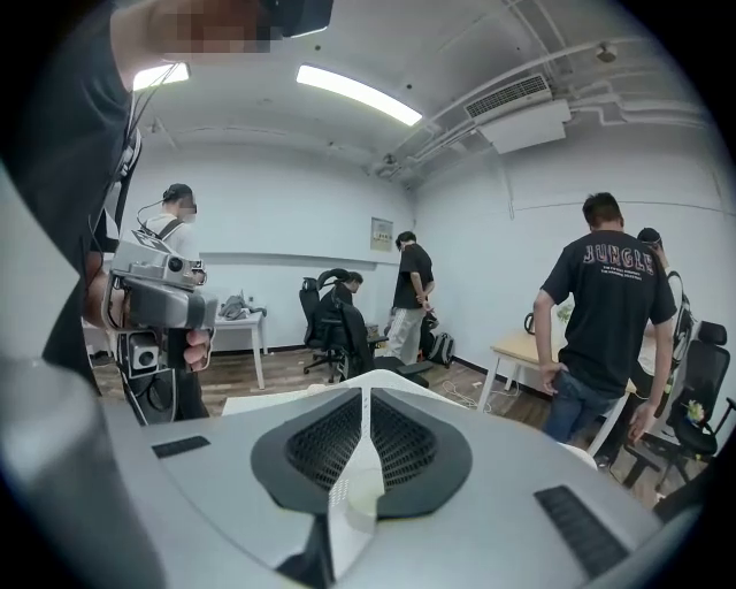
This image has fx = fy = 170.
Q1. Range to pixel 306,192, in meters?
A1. 2.25 m

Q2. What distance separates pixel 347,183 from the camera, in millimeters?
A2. 2510 mm

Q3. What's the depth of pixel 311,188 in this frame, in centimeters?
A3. 226 cm

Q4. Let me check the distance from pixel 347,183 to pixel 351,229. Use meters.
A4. 0.79 m

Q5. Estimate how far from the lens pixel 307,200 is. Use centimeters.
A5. 228 cm

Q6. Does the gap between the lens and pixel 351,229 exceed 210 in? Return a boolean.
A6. false

